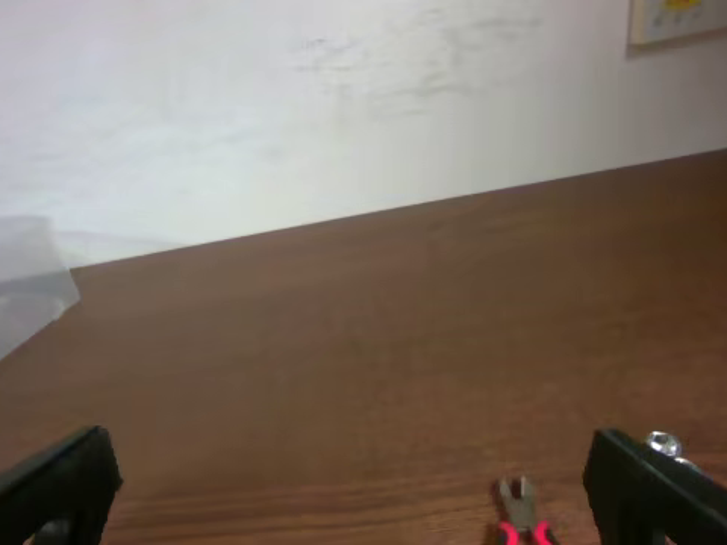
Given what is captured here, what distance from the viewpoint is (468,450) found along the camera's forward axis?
292 mm

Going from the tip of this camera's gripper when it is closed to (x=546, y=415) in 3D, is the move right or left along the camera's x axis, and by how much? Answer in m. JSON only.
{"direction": "right", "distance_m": 0.116}

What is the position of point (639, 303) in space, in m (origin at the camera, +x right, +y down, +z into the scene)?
(0.211, 0.024, 0.382)

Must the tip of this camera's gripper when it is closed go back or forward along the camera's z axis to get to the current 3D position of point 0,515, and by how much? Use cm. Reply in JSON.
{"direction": "back", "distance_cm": 3.2}

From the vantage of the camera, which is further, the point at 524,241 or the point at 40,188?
the point at 40,188

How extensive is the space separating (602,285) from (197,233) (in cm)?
46.4

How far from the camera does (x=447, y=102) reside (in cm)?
54.9

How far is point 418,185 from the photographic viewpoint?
1.960 feet

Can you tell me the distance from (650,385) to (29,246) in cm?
69.3

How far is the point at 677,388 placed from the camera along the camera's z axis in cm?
30.7

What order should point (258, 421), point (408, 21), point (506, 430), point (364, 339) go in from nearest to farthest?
point (506, 430) < point (258, 421) < point (364, 339) < point (408, 21)

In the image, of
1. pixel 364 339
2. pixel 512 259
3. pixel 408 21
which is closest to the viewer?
pixel 364 339

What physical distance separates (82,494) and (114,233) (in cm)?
60.5

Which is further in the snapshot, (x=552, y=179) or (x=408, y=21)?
(x=552, y=179)

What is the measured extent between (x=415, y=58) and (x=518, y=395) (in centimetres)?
37.2

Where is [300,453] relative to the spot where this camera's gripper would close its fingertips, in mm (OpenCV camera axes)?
(-36, 80, 214)

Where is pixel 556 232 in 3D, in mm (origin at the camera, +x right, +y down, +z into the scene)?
(191, -40, 494)

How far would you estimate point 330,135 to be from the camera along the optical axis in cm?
56.4

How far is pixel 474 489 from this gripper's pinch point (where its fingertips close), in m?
0.204

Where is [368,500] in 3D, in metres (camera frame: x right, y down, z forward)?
(0.003, 0.127, 0.273)

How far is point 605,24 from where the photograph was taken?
51.5 centimetres

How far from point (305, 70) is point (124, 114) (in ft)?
0.693

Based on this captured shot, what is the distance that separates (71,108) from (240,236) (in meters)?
0.236

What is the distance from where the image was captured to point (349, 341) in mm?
398

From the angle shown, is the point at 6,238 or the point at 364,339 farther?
the point at 6,238

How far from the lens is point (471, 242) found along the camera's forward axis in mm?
505

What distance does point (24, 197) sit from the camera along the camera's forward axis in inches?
23.11
